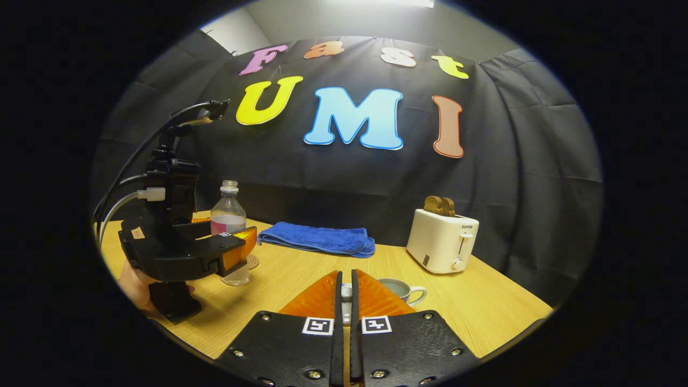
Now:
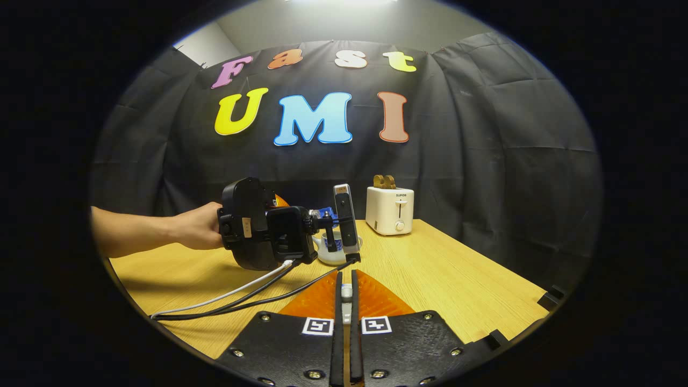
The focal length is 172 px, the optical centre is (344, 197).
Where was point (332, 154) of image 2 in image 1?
[375, 163]
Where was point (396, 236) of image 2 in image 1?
[449, 275]
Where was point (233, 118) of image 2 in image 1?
[258, 106]
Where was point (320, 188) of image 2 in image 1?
[354, 204]
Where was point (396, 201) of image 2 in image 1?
[460, 234]
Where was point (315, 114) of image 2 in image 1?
[358, 111]
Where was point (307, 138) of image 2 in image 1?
[347, 139]
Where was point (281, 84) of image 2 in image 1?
[319, 74]
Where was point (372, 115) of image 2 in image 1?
[425, 121]
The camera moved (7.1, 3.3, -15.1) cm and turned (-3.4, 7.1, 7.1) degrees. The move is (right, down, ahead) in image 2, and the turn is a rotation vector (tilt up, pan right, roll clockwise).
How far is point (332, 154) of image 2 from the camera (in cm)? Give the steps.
In image 1: (375, 163)
Lens distortion: too large to triangulate
Depth ≈ 72.6 cm
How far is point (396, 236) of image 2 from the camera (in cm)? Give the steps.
In image 1: (449, 275)
Lens distortion: too large to triangulate
Depth ≈ 51.5 cm
